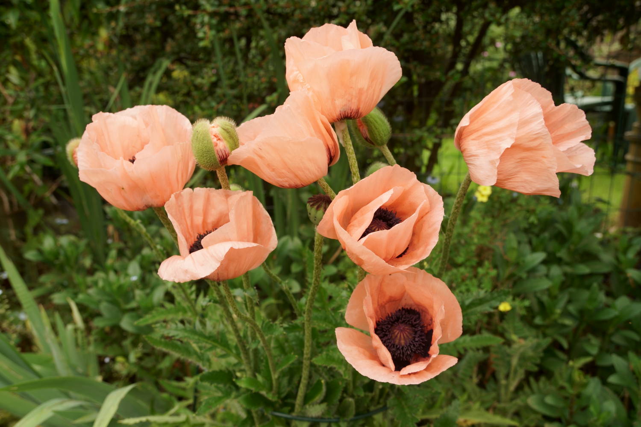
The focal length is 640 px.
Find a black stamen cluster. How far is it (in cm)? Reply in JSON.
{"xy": [404, 336], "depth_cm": 56.6}
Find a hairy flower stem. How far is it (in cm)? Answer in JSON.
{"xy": [309, 321], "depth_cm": 58.9}
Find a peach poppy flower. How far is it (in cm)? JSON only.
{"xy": [524, 139], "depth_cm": 49.4}
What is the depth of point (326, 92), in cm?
51.2
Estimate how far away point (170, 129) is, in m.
0.578
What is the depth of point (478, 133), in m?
0.507
